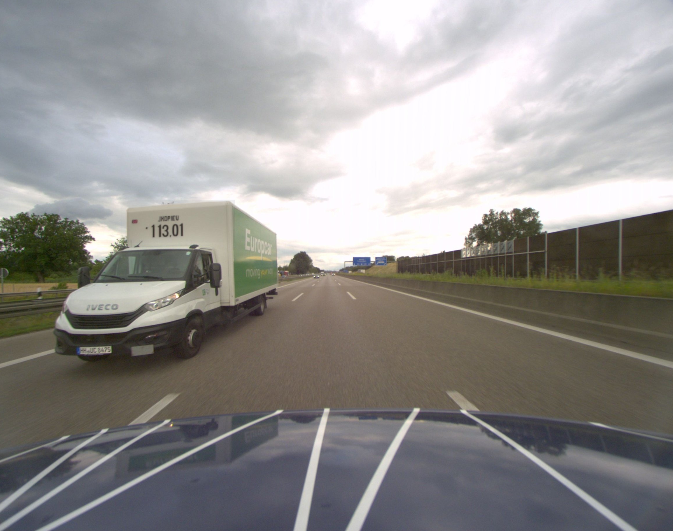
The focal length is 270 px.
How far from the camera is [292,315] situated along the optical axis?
10.5m

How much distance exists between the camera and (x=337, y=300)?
1527 cm

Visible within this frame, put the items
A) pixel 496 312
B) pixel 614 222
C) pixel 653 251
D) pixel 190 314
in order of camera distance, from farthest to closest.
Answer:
1. pixel 614 222
2. pixel 653 251
3. pixel 496 312
4. pixel 190 314

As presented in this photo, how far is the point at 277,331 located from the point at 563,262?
43.6m

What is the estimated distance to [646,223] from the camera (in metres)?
27.3

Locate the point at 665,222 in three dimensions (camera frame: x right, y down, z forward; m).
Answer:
(30.12, -3.88, 25.89)

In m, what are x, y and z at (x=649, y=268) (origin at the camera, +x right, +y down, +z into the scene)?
(30.15, 0.35, 27.00)

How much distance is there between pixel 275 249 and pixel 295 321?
13.7 feet

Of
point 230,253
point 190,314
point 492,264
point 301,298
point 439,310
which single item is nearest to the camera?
point 190,314

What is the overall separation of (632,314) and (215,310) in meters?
8.52

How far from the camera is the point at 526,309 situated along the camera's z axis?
313 inches

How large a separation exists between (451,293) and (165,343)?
39.1 feet

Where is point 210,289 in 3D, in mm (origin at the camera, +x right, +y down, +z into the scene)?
(-2925, 558, 5945)

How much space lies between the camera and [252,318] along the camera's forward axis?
9.84m

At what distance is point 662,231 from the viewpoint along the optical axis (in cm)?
2603

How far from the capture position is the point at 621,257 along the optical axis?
2955cm

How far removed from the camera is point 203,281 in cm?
588

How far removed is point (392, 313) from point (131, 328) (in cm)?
849

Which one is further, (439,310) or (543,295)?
(439,310)

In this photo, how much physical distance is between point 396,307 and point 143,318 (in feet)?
32.4

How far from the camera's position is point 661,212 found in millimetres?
26188

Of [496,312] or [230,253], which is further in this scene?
[496,312]

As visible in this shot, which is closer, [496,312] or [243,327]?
[243,327]
